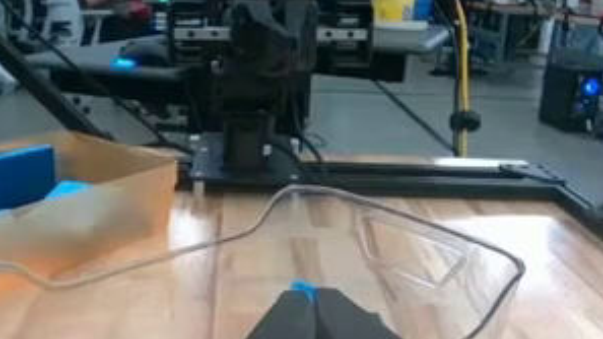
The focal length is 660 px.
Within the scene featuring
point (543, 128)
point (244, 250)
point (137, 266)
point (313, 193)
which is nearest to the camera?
point (137, 266)

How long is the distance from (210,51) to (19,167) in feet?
0.74

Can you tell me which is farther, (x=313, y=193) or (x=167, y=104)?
(x=167, y=104)

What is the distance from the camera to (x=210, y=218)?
0.68 metres

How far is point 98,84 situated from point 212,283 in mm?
778

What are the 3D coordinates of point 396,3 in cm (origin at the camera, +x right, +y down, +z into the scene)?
(16.9, -29.9, 122.7)

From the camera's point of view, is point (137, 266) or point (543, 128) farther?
point (543, 128)

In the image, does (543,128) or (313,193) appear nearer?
(313,193)

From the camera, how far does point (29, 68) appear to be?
2.312 feet

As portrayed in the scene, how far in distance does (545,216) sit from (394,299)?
0.30 metres

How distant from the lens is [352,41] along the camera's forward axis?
2.014 feet

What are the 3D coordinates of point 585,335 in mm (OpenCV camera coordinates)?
(208, 123, 494)

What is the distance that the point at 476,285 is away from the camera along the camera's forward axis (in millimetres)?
555

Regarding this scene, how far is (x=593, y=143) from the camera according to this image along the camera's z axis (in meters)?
4.72

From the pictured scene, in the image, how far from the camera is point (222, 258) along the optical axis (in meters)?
0.58

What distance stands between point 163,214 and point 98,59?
737 mm

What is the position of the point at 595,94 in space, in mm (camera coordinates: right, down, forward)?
(2140, -541, 5023)

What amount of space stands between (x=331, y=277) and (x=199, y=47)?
9.06 inches

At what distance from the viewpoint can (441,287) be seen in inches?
21.65

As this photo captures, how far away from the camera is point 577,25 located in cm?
549.0

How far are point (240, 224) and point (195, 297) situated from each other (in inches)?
6.39

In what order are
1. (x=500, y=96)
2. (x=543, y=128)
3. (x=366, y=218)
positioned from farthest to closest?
(x=500, y=96) > (x=543, y=128) > (x=366, y=218)

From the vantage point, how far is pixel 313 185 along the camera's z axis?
772 millimetres
